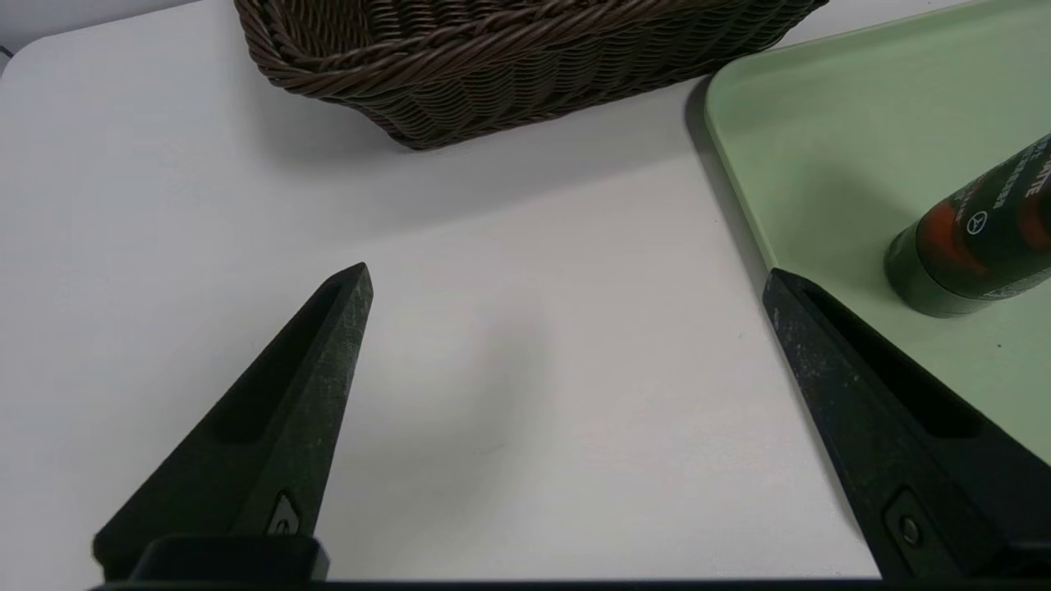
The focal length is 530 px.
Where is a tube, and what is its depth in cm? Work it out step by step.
Pixel: (977, 237)
Edges: (958, 189), (1023, 292)
Size in pixels = sqrt((1023 - 958)^2 + (292 - 189)^2) = 122 px
Physical size: about 4.6 cm
Distance from the camera = focal length * physical size / size in pixels = 530 * 4.6 / 122 = 20.0 cm
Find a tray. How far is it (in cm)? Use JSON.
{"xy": [820, 124], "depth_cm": 28.7}
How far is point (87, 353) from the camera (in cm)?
28.0
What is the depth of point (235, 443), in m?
0.07
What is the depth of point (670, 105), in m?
0.30
